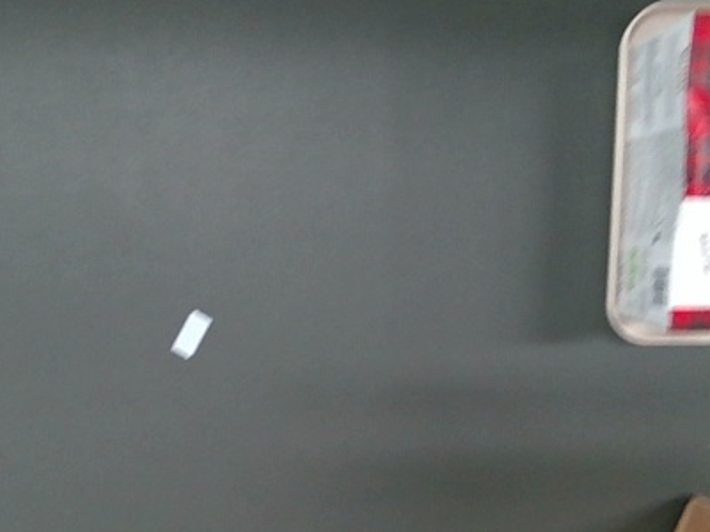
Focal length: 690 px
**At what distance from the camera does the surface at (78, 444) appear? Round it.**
Approximately 23 inches

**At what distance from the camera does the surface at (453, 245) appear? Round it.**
Approximately 23 inches

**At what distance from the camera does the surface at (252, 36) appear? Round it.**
Approximately 22 inches

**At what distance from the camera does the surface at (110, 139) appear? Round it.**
Approximately 22 inches

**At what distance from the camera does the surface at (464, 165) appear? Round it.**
Approximately 23 inches

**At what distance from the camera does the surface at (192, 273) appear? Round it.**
Approximately 23 inches

